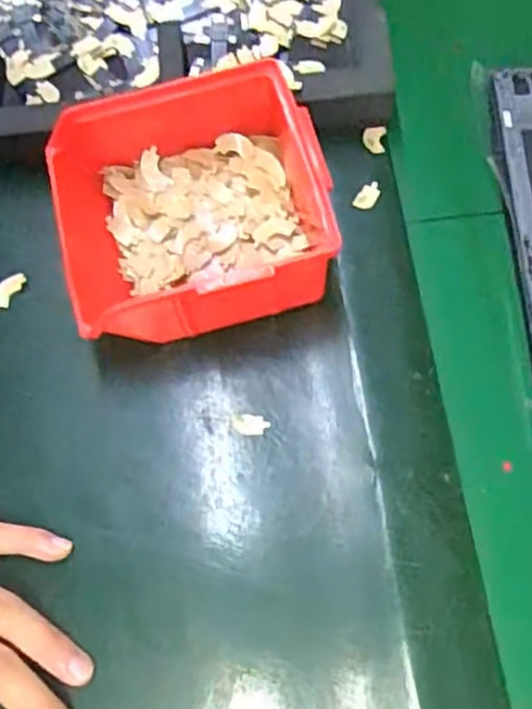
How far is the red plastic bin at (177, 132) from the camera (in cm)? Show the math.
Endpoints: (58, 241), (329, 172)
True size: about 14.9 cm
Apparent size = sqrt((329 - 58)^2 + (241 - 172)^2) = 280 px
Focal length: about 710 px
Distance = focal length * true size / apparent size = 710 * 14.9 / 280 = 37.8 cm
